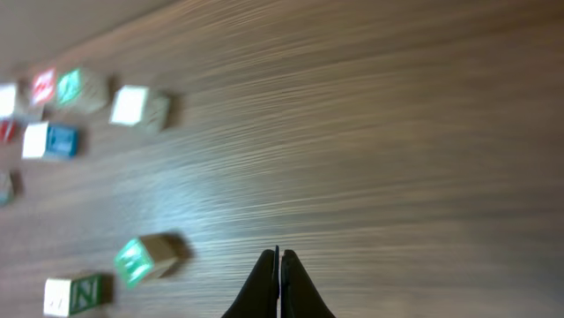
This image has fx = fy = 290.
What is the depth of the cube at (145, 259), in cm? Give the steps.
Real size ≈ 3.3 cm
Edge pixels: (137, 238), (152, 277)
Apparent size = √((152 - 137)² + (277 - 238)²) = 42 px
Depth = focal length · real size / apparent size = 290 · 3.3 / 42 = 22.8 cm
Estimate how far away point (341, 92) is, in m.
0.218
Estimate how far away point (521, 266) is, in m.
0.171
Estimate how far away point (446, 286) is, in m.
0.181
